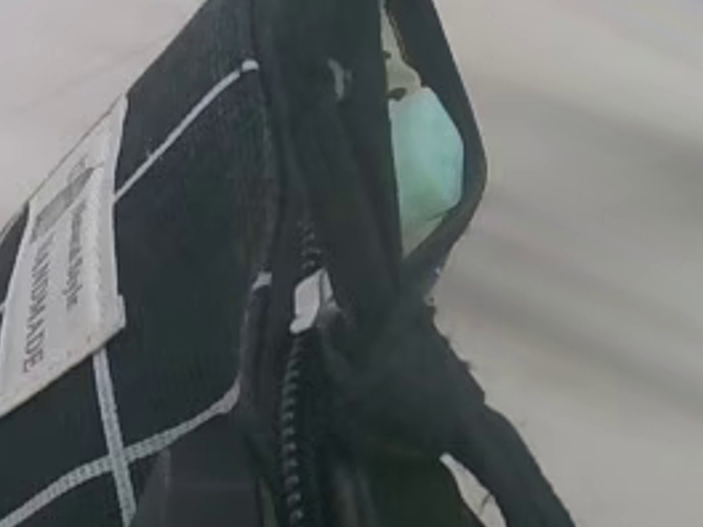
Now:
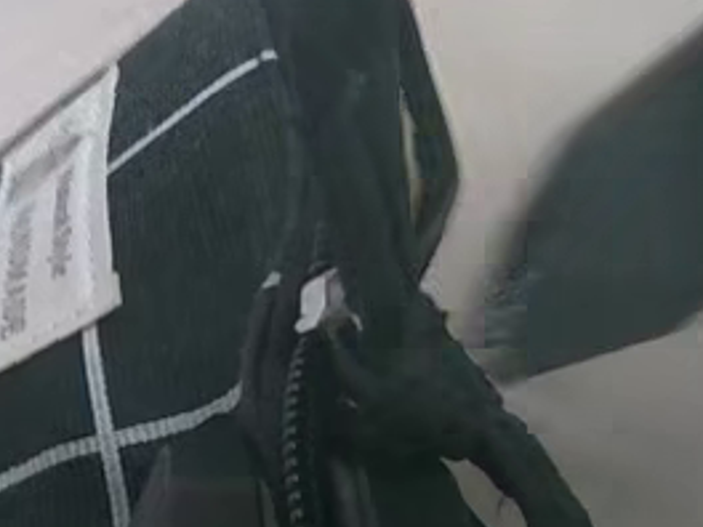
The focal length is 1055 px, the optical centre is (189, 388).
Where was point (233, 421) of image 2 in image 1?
on the gripper
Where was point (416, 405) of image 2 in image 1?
on the gripper
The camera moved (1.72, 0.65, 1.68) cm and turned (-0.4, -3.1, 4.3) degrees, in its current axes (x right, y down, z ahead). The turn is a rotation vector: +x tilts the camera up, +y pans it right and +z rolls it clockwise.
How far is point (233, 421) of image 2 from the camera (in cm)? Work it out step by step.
Same point in image 1: it moves with the camera, so can't triangulate
Depth by eye ≈ 8.1 cm
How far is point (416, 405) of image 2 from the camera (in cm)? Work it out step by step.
Same point in image 1: it moves with the camera, so can't triangulate
Depth by eye ≈ 8.0 cm
